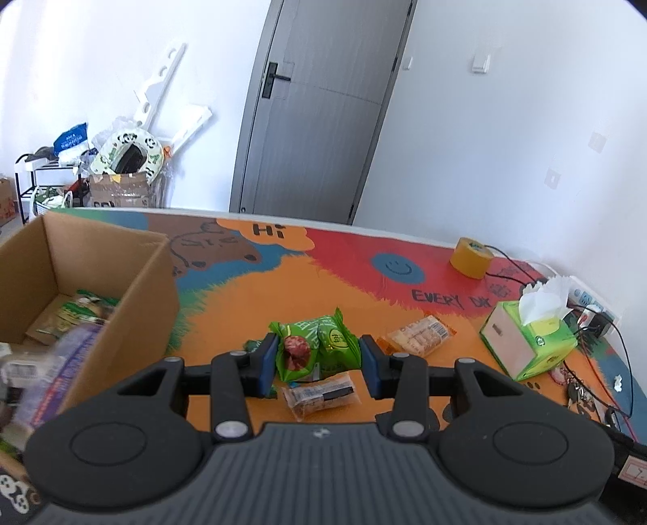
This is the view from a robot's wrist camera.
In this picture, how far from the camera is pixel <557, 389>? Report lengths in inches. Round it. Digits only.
12
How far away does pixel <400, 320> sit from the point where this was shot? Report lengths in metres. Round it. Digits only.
0.37
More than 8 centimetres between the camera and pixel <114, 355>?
yes
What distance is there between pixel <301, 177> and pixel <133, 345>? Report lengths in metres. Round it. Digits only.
1.86
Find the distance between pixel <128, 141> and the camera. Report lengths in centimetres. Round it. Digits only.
120
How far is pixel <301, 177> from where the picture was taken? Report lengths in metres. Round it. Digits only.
1.91
